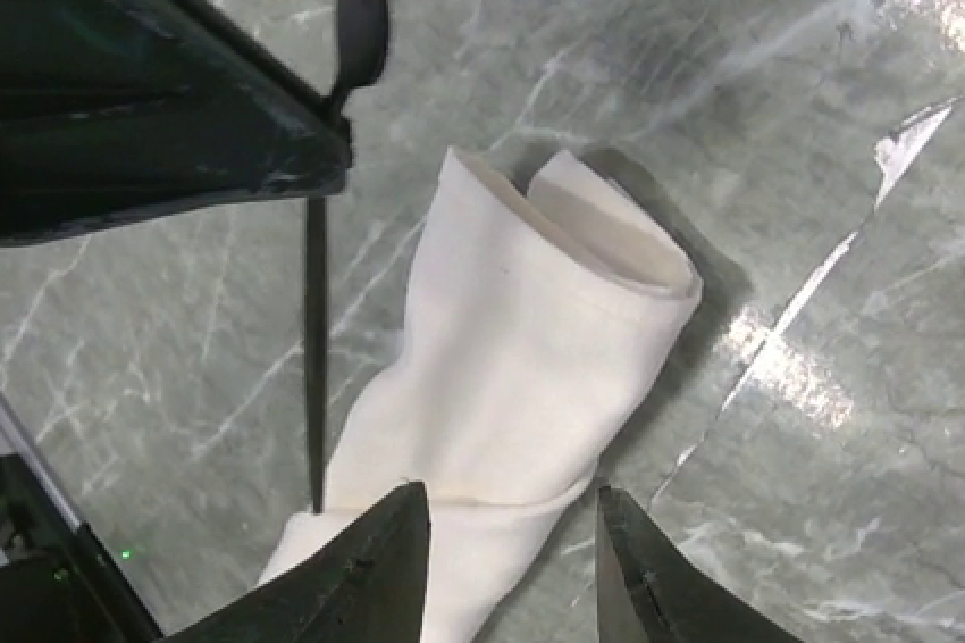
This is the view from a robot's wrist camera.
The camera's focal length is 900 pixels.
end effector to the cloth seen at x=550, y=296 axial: 11 centimeters.
